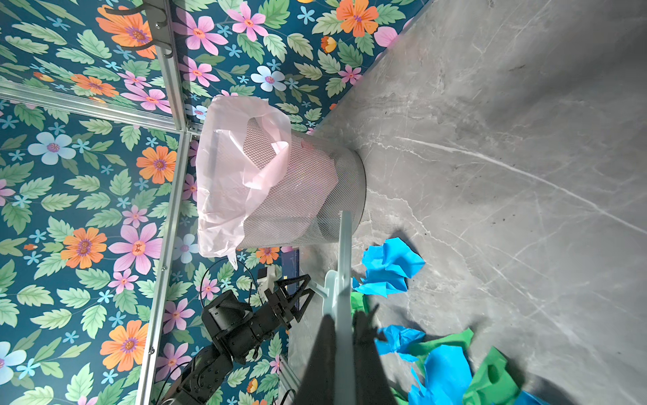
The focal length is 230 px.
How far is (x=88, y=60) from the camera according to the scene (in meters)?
0.52

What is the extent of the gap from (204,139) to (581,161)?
1.348 feet

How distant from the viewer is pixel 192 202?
2.578 feet

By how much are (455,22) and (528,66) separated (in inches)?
5.41

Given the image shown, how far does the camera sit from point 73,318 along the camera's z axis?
59.9cm

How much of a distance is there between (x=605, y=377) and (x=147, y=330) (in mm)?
949

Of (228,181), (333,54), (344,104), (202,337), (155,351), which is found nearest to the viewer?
(228,181)

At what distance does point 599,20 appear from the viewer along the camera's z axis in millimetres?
192

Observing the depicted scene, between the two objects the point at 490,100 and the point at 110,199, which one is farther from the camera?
the point at 110,199

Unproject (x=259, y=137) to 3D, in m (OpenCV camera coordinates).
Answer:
(-0.110, -0.077, 0.320)

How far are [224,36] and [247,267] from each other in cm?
67.8

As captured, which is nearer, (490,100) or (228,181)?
(490,100)

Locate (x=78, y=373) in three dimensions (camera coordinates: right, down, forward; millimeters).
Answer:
(-674, 429, 587)

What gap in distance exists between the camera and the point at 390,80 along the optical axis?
1.420 ft

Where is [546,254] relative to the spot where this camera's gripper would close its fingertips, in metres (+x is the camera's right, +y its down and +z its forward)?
(0.192, 0.000, 0.114)

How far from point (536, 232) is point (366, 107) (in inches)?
14.63

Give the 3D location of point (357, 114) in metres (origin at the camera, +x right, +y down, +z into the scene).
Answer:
(0.044, -0.176, 0.526)

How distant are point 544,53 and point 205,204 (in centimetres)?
42.3

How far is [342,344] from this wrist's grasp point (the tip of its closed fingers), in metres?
0.02

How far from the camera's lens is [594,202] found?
0.18 m

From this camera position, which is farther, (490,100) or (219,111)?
(219,111)

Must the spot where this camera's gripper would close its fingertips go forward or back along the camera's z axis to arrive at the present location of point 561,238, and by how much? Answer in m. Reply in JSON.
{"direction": "forward", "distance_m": 0.106}

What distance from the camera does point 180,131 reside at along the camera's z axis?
77.5 cm

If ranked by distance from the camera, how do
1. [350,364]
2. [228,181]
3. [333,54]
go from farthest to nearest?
[333,54] → [228,181] → [350,364]

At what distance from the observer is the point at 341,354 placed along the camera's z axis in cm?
7.1

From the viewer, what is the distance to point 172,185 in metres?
0.75

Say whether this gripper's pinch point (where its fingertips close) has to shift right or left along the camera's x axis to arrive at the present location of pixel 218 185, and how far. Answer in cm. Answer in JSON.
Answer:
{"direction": "left", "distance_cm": 16.5}
